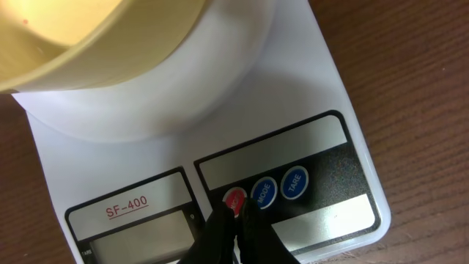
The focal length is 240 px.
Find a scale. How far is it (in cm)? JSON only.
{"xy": [274, 150], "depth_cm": 10.3}
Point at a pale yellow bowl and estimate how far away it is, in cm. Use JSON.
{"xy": [143, 29], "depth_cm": 6.2}
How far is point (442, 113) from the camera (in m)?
0.11
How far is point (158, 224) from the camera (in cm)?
11.2
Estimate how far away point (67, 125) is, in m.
0.10
